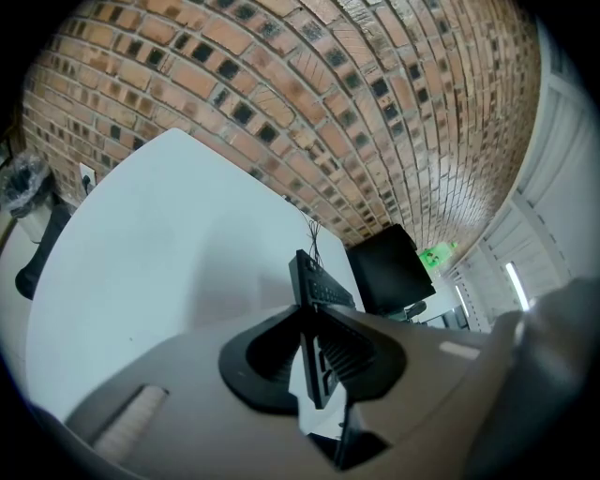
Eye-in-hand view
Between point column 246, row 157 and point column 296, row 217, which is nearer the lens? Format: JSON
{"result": "point column 246, row 157"}
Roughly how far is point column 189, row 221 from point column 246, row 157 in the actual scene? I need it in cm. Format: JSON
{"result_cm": 25.0}
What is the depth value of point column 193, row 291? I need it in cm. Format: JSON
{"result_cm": 15.4}
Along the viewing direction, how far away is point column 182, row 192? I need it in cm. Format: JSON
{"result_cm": 19.8}
